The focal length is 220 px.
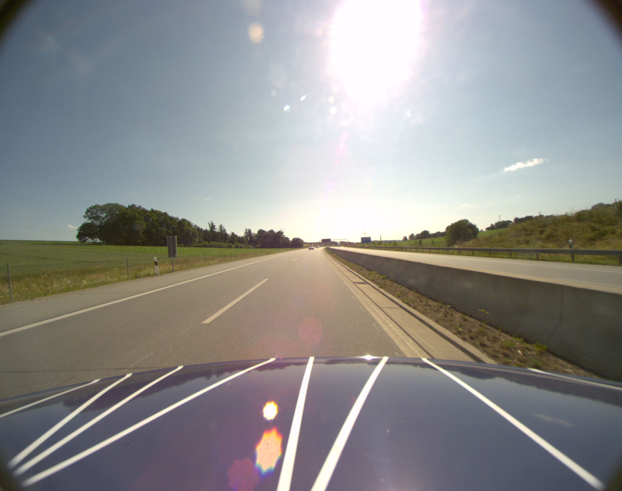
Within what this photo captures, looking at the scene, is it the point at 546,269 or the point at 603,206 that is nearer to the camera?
the point at 546,269

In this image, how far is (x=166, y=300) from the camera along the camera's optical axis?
7.16 metres

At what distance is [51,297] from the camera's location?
29.1ft

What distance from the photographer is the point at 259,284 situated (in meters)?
9.68

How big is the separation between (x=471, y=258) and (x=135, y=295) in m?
22.5

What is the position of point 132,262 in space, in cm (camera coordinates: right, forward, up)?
(-2847, 3460, -226)

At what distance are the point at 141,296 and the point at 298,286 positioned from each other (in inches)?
224

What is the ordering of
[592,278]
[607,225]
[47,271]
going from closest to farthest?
[592,278] → [607,225] → [47,271]

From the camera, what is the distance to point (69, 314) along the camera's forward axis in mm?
5787

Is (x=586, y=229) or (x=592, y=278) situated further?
(x=586, y=229)

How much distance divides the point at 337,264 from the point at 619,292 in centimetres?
1393

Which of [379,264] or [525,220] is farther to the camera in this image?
[525,220]

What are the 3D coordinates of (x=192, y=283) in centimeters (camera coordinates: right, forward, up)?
(-570, 1041, -169)

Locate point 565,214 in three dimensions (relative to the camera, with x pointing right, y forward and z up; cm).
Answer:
(2341, 2022, 306)

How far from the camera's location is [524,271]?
1027cm

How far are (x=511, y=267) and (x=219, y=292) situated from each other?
14.9 metres

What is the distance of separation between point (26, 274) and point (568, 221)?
49.0 meters

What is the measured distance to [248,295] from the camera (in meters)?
7.49

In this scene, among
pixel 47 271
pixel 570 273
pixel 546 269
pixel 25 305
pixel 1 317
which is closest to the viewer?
pixel 1 317

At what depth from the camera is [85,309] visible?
6369 millimetres

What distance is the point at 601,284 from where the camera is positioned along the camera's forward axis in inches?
279

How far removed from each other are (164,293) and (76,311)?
243cm

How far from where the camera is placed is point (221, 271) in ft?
49.1
